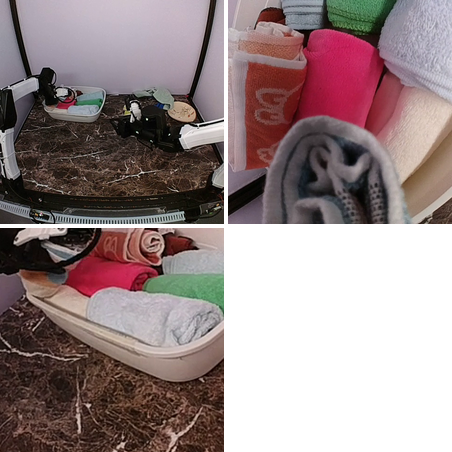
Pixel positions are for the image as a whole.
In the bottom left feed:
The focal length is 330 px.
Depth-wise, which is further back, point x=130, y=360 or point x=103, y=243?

point x=103, y=243

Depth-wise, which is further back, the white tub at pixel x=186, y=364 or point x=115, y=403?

point x=115, y=403

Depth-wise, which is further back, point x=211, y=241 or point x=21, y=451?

point x=211, y=241

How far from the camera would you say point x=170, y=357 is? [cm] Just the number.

32

